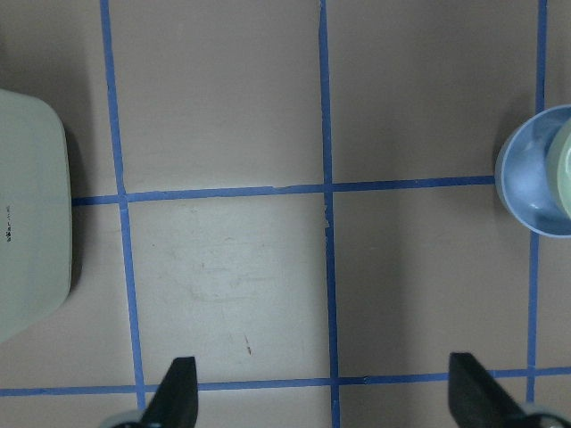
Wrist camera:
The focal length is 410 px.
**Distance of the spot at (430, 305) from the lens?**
0.496 meters, roughly.

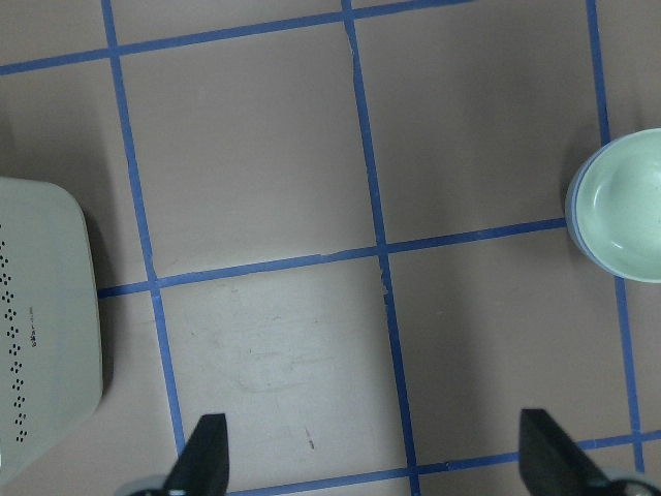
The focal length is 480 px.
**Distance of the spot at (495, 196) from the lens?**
0.493 meters, roughly.

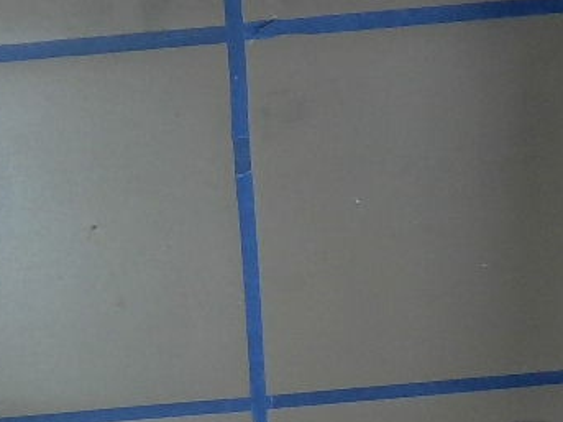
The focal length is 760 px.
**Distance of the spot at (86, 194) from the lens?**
0.453 meters, roughly.

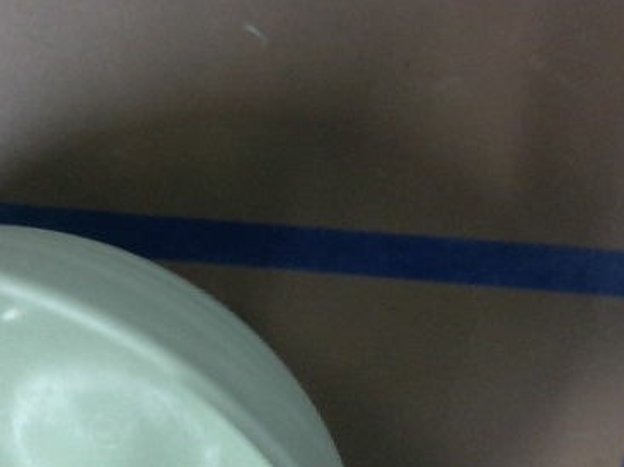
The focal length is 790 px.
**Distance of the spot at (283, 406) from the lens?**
0.127 meters, roughly.

